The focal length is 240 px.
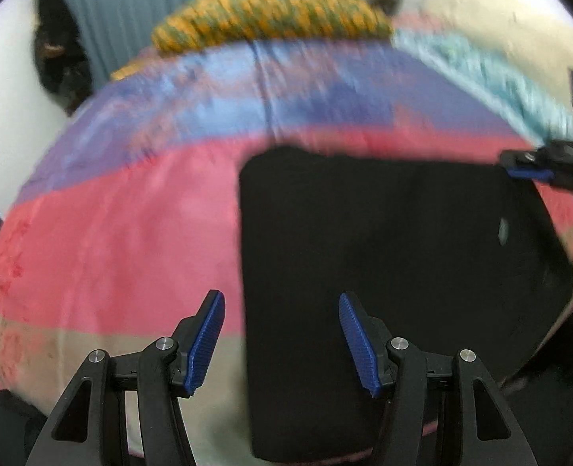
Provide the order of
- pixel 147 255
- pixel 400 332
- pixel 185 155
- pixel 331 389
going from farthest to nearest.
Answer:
pixel 185 155 → pixel 147 255 → pixel 400 332 → pixel 331 389

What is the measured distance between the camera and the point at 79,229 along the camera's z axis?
0.802ft

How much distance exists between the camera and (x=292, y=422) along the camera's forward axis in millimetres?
122

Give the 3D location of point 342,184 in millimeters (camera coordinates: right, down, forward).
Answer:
(54, -47, 231)

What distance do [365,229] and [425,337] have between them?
0.338 feet

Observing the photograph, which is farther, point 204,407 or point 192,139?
point 192,139

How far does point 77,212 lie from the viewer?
0.871 ft

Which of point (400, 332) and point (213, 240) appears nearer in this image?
point (400, 332)

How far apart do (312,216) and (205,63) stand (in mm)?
726

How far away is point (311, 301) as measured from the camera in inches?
6.70

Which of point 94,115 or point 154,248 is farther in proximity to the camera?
point 94,115

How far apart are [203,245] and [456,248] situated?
237 millimetres

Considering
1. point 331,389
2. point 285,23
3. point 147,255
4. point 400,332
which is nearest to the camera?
point 331,389

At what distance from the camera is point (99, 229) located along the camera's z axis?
24.2 centimetres

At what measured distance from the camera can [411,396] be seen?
0.164ft

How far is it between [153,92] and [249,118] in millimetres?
381

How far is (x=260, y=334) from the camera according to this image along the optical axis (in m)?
0.159

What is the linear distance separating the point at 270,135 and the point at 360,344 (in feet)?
1.015

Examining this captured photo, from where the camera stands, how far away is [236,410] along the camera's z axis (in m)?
0.136

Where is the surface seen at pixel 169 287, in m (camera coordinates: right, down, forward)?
(-0.102, 0.048, 0.195)

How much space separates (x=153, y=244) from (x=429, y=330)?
10.28 inches

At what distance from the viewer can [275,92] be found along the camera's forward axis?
43.0 cm

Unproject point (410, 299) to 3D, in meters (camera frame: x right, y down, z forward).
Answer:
(0.095, 0.051, 0.168)
